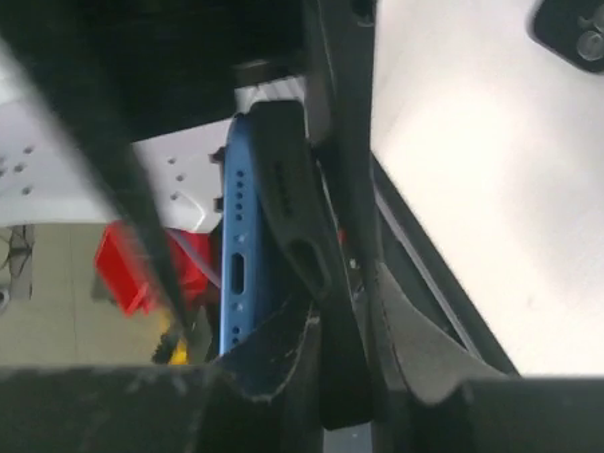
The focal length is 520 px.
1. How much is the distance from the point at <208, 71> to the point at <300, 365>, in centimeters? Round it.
9 cm
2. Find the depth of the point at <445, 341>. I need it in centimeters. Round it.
9 cm
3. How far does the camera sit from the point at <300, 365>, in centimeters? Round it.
8 cm
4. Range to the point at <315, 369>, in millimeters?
94 mm
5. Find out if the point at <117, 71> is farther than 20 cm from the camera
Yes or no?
no
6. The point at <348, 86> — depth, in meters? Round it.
0.13 m
